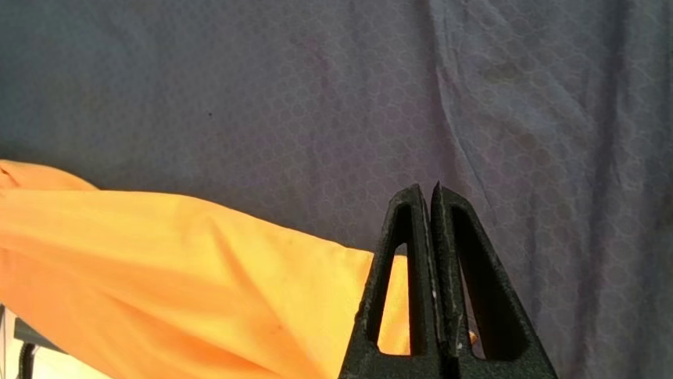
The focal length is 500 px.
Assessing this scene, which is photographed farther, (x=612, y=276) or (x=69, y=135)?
(x=69, y=135)

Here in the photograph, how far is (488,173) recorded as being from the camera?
8.37 inches

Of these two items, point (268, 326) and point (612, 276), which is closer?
point (612, 276)

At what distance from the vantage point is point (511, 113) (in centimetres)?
21.2

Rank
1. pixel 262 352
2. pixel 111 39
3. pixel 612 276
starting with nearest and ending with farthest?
pixel 612 276 < pixel 262 352 < pixel 111 39

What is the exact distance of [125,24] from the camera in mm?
347

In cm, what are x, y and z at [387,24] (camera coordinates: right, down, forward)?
(2.6, -8.0, 25.0)

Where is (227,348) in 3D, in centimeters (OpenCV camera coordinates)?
(-5.6, 8.3, 26.6)

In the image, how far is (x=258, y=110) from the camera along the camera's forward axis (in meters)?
0.292

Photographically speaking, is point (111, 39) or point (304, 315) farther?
point (111, 39)

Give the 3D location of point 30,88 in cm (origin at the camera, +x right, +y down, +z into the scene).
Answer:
(-22.0, -7.2, 39.2)

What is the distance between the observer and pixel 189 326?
0.916ft

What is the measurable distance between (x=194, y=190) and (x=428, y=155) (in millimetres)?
154

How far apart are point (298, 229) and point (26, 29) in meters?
0.272

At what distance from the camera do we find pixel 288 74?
282mm

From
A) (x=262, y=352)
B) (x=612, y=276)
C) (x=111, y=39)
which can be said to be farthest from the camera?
(x=111, y=39)

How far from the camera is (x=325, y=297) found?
23.1 centimetres

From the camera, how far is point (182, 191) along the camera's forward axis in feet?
1.058

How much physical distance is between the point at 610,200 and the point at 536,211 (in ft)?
0.099

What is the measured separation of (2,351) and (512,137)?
5.633 feet

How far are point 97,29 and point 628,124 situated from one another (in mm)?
331

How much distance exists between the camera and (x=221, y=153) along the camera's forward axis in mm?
306
